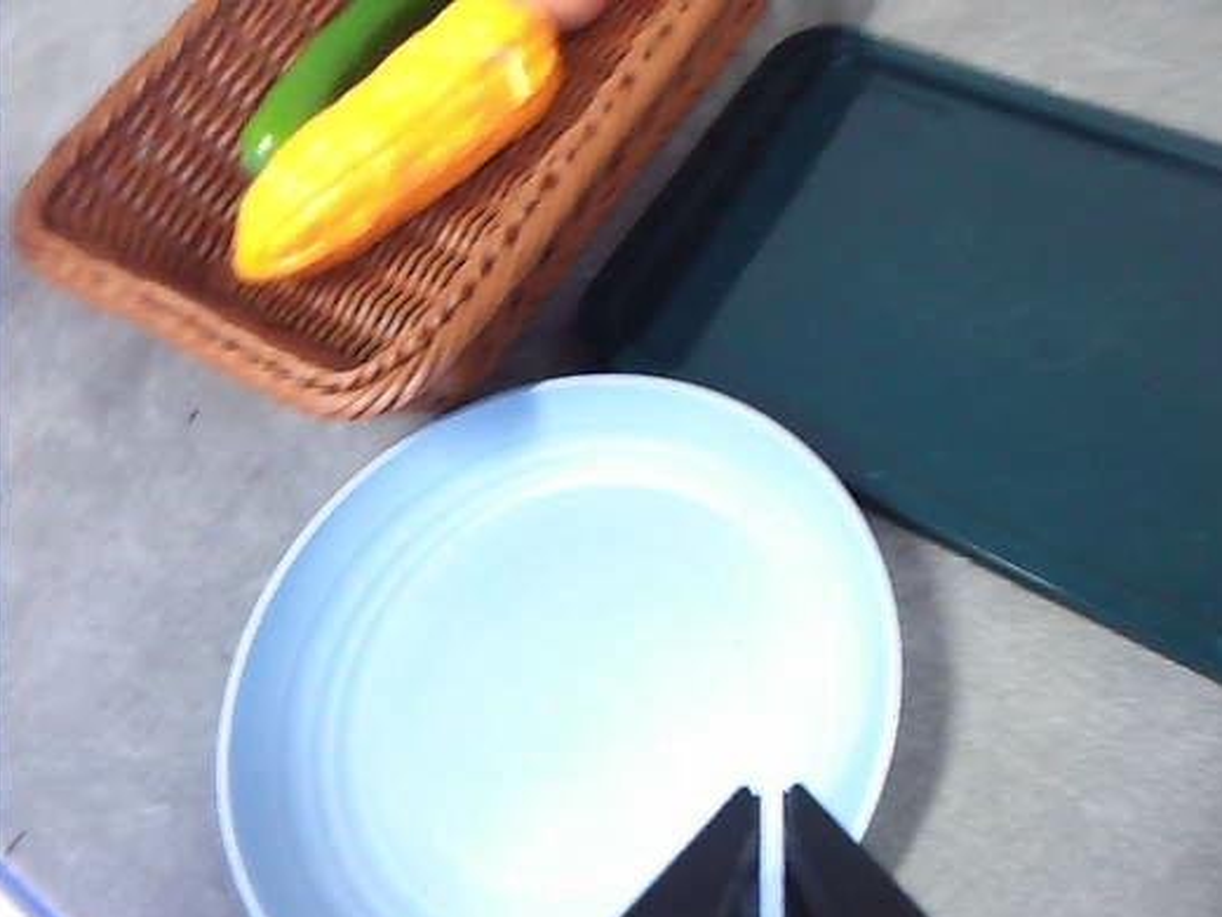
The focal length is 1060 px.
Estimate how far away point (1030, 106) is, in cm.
36.8
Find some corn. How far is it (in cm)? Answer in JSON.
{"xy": [393, 128], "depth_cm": 36.1}
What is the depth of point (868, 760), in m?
0.28
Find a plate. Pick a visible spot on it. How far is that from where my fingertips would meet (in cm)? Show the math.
Where the fingertips would meet: pixel (774, 815), depth ≈ 12.3 cm
Plate: pixel (558, 704), depth ≈ 31.8 cm
Ahead = object depth - fingertip depth = 31.8 - 12.3 = 19.5 cm
Right of the fingertips ≈ -6.3 cm
Down from the fingertips ≈ 1.3 cm
Total distance = √(ahead² + right² + down²) = √(19.5² + (-6.3)² + 1.3²) = 20.5 cm
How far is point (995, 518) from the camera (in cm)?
31.3
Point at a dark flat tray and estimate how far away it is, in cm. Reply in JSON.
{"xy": [1075, 356], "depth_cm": 32.9}
